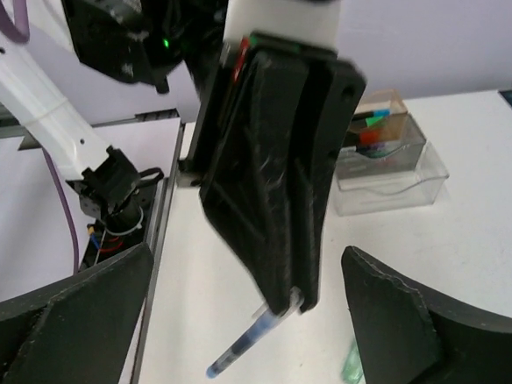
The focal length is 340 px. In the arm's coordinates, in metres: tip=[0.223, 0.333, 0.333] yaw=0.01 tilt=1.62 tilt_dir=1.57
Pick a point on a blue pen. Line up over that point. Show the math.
Blue pen: pixel (266, 322)
Where the gripper would land: (259, 322)
Gap right in the image ≈ 0.005 m
Gap up in the image ≈ -0.005 m
Image right, in the arm's axes = (cos(yaw), sin(yaw)) = (cos(0.01), sin(0.01)) = (1.000, 0.010)
Image up, in the arm's axes = (-sin(yaw), cos(yaw)) = (-0.010, 1.000)
Move = gap right * image right + gap up * image up = 0.005 * (1.000, 0.010) + (-0.005) * (-0.010, 1.000) = (0.005, -0.005) m
Goal = tip + move = (0.223, 0.333) + (0.005, -0.005) = (0.228, 0.328) m
Length of the move = sqrt(0.005^2 + (-0.005)^2) = 0.007 m
Already lined up (within 0.02 m)? 0.007 < 0.02, so yes
